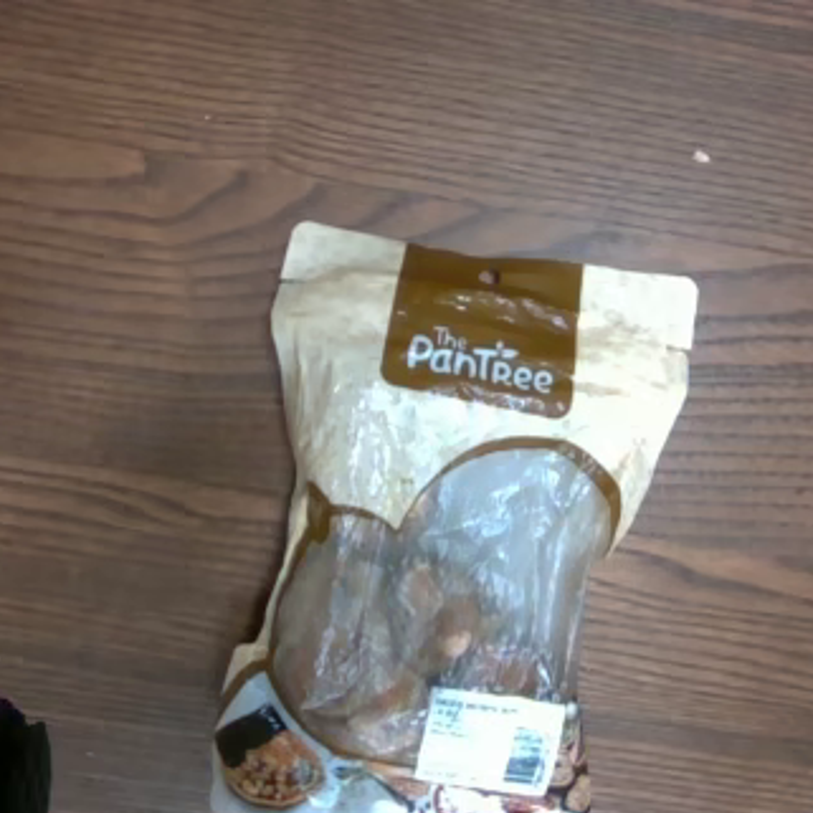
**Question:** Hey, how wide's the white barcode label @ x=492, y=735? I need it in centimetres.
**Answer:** 4.8 cm.

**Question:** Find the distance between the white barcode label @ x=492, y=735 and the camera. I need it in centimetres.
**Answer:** 29.5 cm.

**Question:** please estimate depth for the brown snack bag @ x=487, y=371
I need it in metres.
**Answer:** 0.298 m.

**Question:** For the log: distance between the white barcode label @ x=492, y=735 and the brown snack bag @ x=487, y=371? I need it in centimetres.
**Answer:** 13.1 cm.

